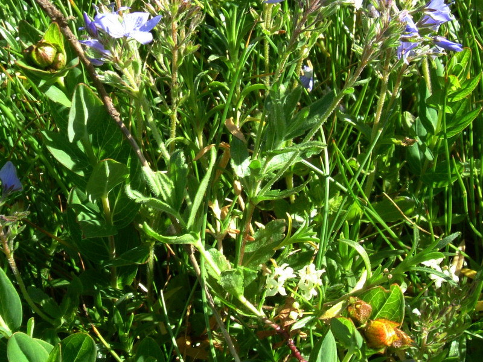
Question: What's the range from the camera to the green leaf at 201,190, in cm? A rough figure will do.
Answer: The image puts the green leaf at 201,190 at a depth of 15cm.

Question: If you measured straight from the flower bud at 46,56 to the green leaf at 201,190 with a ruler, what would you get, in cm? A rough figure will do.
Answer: The Euclidean distance from the flower bud at 46,56 to the green leaf at 201,190 measures 4cm.

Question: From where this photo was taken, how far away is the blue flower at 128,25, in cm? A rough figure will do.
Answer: The estimated depth of the blue flower at 128,25 from the camera is 15cm.

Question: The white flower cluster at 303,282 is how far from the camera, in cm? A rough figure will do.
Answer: From the lens, the white flower cluster at 303,282 is about 17cm away.

